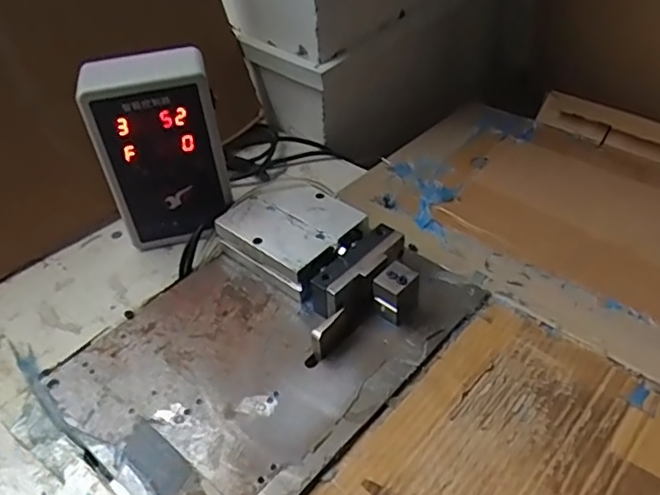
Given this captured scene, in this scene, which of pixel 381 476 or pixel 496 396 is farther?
pixel 496 396

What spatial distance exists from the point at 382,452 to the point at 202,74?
13.19 inches

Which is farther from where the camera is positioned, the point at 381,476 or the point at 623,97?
the point at 623,97

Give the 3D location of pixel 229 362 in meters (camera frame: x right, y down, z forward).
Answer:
(-0.082, 0.094, 0.486)

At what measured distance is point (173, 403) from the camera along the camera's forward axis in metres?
0.46

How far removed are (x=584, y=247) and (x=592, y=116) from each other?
218mm

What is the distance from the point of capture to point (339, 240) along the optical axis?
0.53 meters

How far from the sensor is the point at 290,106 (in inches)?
28.71

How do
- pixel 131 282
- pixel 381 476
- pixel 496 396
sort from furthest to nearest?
pixel 131 282 → pixel 496 396 → pixel 381 476

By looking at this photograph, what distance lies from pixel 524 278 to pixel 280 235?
225mm

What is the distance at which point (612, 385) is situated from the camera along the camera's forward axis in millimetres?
459

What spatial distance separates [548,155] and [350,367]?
38.4cm

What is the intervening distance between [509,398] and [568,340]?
78mm

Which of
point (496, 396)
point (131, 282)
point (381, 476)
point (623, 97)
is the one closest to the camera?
point (381, 476)

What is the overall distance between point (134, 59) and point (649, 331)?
1.618 ft

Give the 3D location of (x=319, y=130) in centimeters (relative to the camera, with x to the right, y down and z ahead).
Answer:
(-1.2, -14.2, 72.0)

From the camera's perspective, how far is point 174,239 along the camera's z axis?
616 mm

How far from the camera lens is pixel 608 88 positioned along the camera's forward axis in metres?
0.86

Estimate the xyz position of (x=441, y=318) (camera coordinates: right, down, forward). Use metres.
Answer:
(0.095, 0.061, 0.507)

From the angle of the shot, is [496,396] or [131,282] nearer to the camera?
[496,396]

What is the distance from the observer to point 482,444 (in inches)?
16.80

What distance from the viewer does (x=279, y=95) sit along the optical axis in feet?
2.41

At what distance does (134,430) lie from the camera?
443 millimetres
